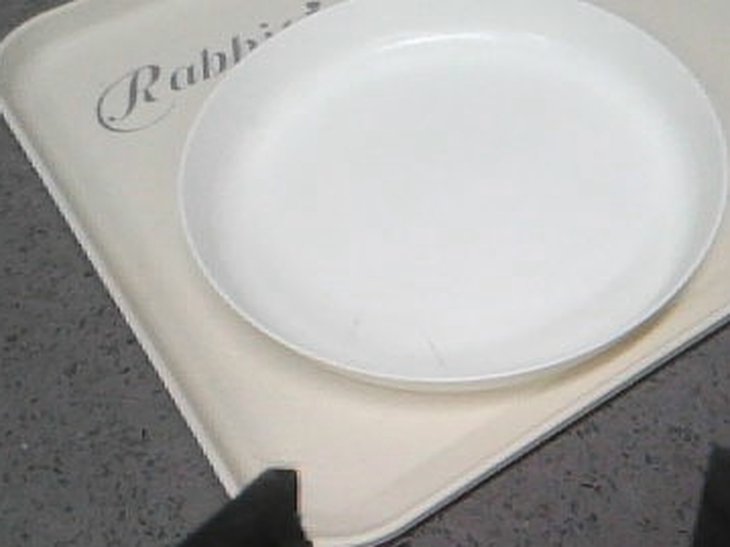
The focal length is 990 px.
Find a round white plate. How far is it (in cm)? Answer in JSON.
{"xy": [456, 184], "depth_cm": 35.2}
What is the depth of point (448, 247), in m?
0.336
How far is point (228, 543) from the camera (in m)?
0.094
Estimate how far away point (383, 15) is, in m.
0.388
